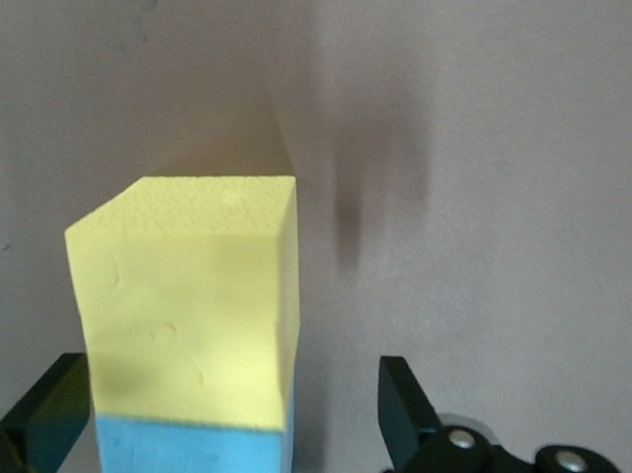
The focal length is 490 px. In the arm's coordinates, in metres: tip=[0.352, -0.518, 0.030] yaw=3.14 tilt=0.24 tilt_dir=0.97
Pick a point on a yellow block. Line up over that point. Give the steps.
Yellow block: pixel (191, 308)
Going straight down, the gripper lands at: (233, 383)
Offset right in the image ≈ -0.006 m
Offset up in the image ≈ 0.038 m
Image right, in the arm's axes = (cos(yaw), sin(yaw)) = (cos(3.14), sin(3.14)) = (-1.000, 0.002)
Image up, in the arm's axes = (-sin(yaw), cos(yaw)) = (-0.002, -1.000)
Move = offset right * image right + offset up * image up = -0.006 * (-1.000, 0.002) + 0.038 * (-0.002, -1.000) = (0.006, -0.038) m
Goal = tip + move = (0.352, -0.518) + (0.006, -0.038) = (0.358, -0.556) m
Distance to move = sqrt(0.006^2 + (-0.038)^2) = 0.038 m
Lined up already (within 0.02 m)? 0.038 >= 0.02, so no
